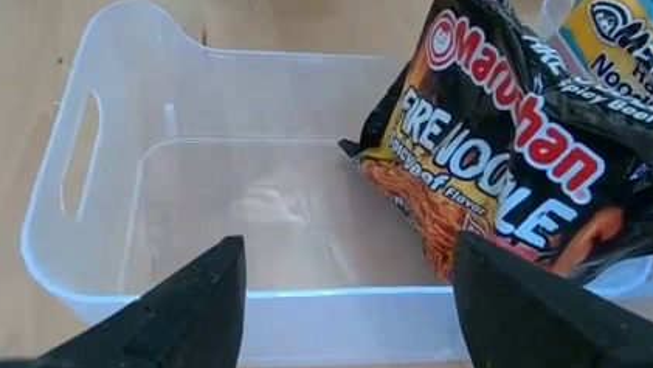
Moving forward 1 inch along where it's aimed, does the hand stay short of the Fire Noodle packet seen at (531, 179)? Answer yes or no.

yes

For alignment with the Fire Noodle packet seen at (531, 179), is a rightward move of the end effector required? Answer yes or no.

yes

